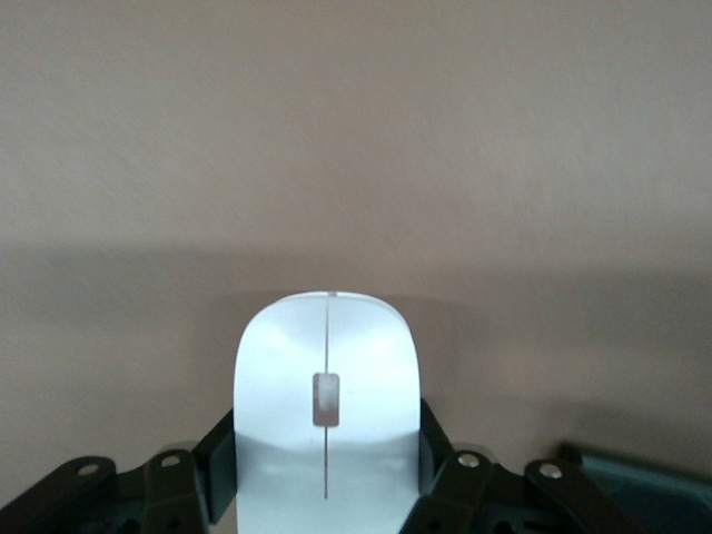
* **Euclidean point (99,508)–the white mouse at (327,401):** 2.4 inches
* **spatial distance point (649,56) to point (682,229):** 2.7 inches
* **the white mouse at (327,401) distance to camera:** 4.9 inches
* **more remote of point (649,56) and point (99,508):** point (649,56)
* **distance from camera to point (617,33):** 6.4 inches
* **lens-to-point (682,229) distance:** 6.6 inches
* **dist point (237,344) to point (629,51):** 7.4 inches
